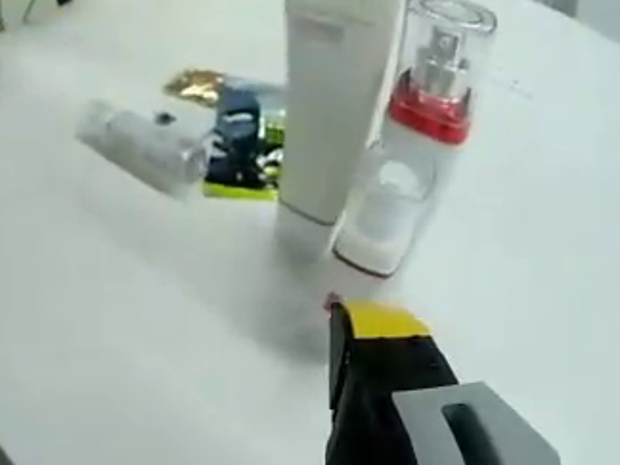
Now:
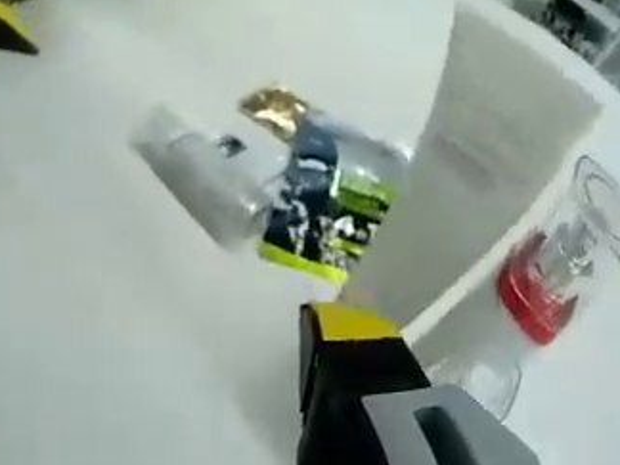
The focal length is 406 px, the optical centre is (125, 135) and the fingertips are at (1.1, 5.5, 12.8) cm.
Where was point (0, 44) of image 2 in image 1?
out of view
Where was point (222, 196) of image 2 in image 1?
[160, 154]
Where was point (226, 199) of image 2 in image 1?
[164, 156]
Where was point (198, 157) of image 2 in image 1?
[133, 129]
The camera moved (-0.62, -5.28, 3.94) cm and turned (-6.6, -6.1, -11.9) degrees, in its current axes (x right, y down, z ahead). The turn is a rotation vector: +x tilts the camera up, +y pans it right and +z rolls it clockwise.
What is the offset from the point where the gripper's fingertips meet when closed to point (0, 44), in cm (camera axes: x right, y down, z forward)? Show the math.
In image 1: out of view, so can't triangulate
Estimated depth ≈ 26.2 cm
Right of the camera ≈ -8.4 cm
Down from the camera ≈ -6.1 cm
Offset = (right, down, depth) - fingertips = (-8.4, -6.1, 26.2) - (1.1, 5.5, 12.8) = (-9.5, -11.6, 13.4) cm
Between the fingers? no
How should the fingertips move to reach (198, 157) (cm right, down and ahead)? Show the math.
In image 1: (133, 129)
Lens distortion: small
Corrected for the turn = (133, 129) rotated by (6.6, 6.1, 11.9) degrees = (182, 88)
Disparity in y = 88 - 157 = -69 px
Pixels from centre = 88 - 135 = -47 px
Depth = (focal length · move down - pixels from centre · move ahead) / disparity = (406 · (-5.28) - (-47) · 3.94) / (-69) = (-2143.68 - (-185.18)) / (-69) = -1958.5 / (-69) = 28.4 cm
Right of the camera = (x - centre x) · depth / focal length = (198 - 125) · 28.4 / 406 = 5.1 cm
Down from the camera = (y - centre y) · depth / focal length = (157 - 135) · 28.4 / 406 = 1.5 cm
Offset = (right, down, depth) - fingertips = (5.1, 1.5, 28.4) - (1.1, 5.5, 12.8) = (4.0, -4.0, 15.6) cm
Between the fingers? no
